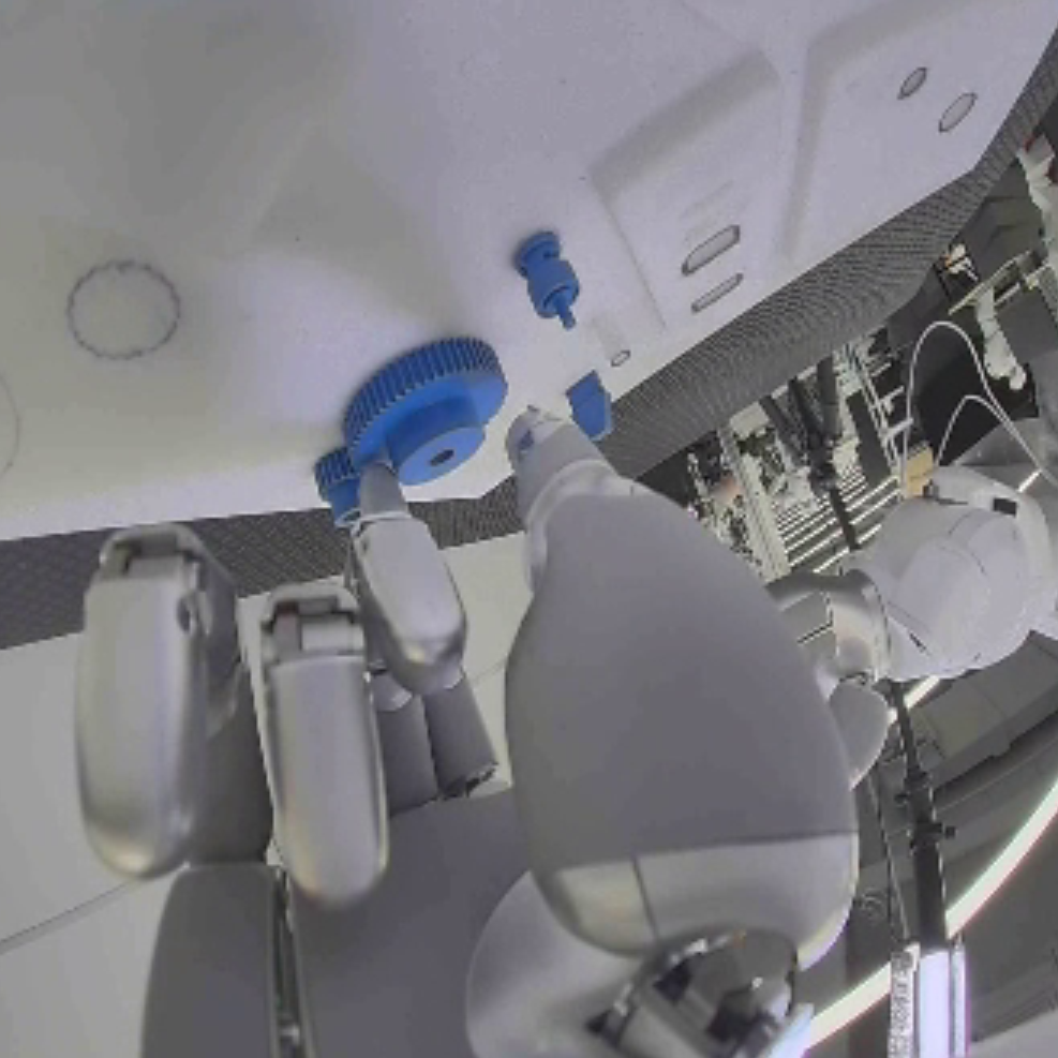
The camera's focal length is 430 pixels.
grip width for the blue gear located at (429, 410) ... 0.06 metres.
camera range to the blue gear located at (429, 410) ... 0.14 metres.
